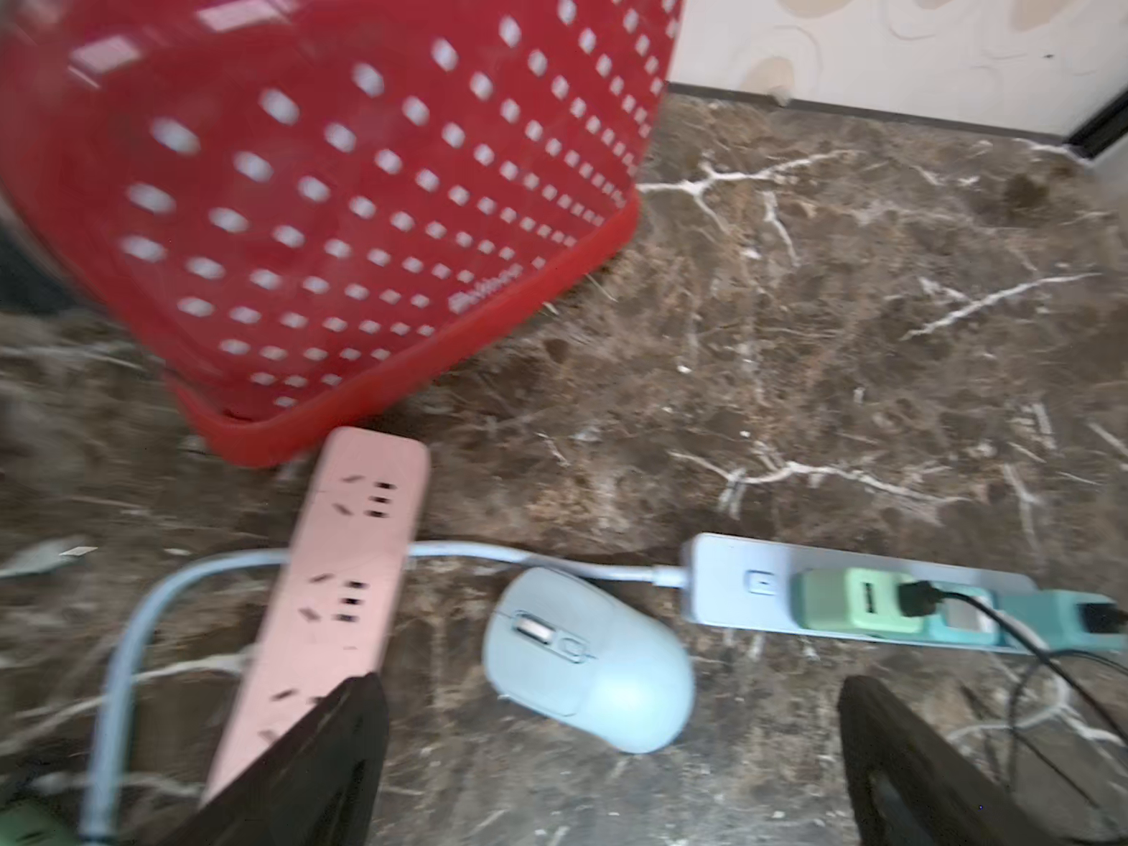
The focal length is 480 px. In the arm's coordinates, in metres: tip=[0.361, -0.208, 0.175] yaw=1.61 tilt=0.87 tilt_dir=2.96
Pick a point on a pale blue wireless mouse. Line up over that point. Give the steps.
Pale blue wireless mouse: at (581, 659)
Spot straight below the gripper: (529, 664)
Offset right in the image: about 0.023 m
Offset up in the image: about 0.002 m
Image right, in the arm's axes = (cos(yaw), sin(yaw)) = (cos(1.61), sin(1.61)) = (-0.039, 0.999)
Image up, in the arm's axes = (-sin(yaw), cos(yaw)) = (-0.999, -0.039)
Move = offset right * image right + offset up * image up = 0.023 * (-0.039, 0.999) + 0.002 * (-0.999, -0.039) = (-0.003, 0.023) m
New position = tip + move = (0.361, -0.208) + (-0.003, 0.023) = (0.358, -0.185) m
Distance to move = sqrt((-0.003)^2 + 0.023^2) = 0.023 m
Already lined up (within 0.02 m)? 0.023 >= 0.02, so no
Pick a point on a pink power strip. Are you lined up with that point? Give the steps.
Pink power strip: at (323, 633)
Spot straight below the gripper: (529, 664)
Offset right in the image: about -0.087 m
Offset up in the image: about 0.012 m
Image right, in the arm's axes = (cos(yaw), sin(yaw)) = (cos(1.61), sin(1.61)) = (-0.039, 0.999)
Image up, in the arm's axes = (-sin(yaw), cos(yaw)) = (-0.999, -0.039)
Move = offset right * image right + offset up * image up = -0.087 * (-0.039, 0.999) + 0.012 * (-0.999, -0.039) = (-0.009, -0.087) m
New position = tip + move = (0.361, -0.208) + (-0.009, -0.087) = (0.352, -0.295) m
Distance to move = sqrt((-0.009)^2 + (-0.087)^2) = 0.087 m
Lined up (within 0.02 m)? 0.087 >= 0.02, so no
